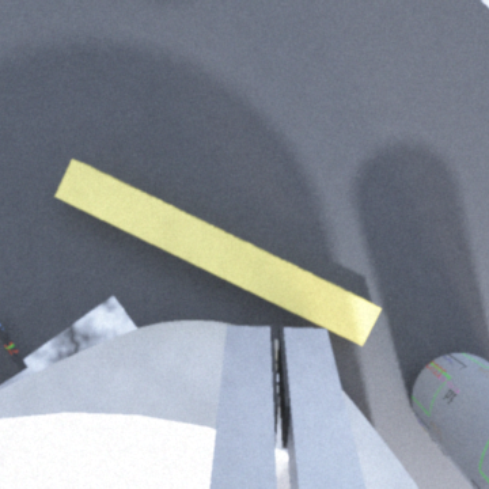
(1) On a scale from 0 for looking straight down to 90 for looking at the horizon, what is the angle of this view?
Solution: 3 deg
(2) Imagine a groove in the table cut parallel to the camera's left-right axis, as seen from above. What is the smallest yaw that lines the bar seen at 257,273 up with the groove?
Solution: 26 deg
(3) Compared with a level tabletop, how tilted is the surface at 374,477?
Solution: 88 deg
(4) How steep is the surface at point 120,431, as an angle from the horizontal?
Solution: 0 deg
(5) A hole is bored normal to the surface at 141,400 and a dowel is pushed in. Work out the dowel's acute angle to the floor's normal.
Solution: 88 deg
